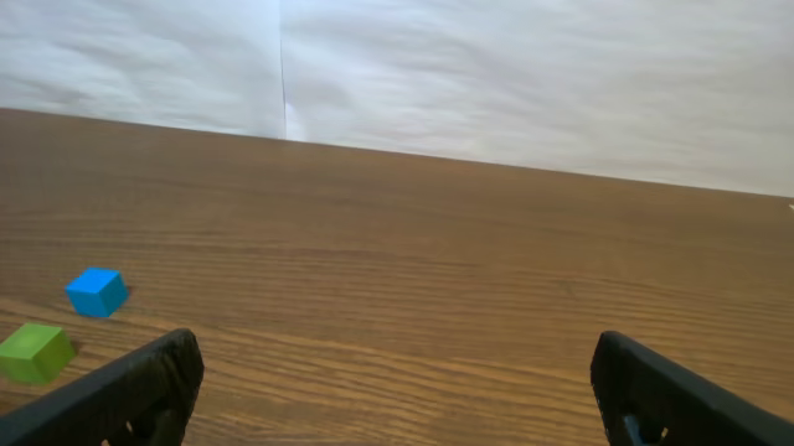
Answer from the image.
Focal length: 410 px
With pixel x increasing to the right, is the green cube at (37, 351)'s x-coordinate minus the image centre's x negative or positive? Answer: negative
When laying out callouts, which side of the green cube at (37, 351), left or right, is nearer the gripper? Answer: right
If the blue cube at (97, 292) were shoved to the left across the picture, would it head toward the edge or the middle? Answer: the edge
